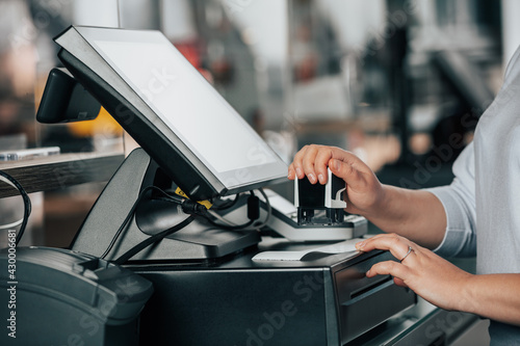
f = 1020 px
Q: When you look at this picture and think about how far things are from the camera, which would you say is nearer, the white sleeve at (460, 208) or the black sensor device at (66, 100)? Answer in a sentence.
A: Pretty sure it's the black sensor device.
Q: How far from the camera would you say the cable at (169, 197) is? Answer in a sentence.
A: I'd estimate 1.29 meters.
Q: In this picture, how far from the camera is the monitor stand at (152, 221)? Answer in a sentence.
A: It's about 1.28 meters away.
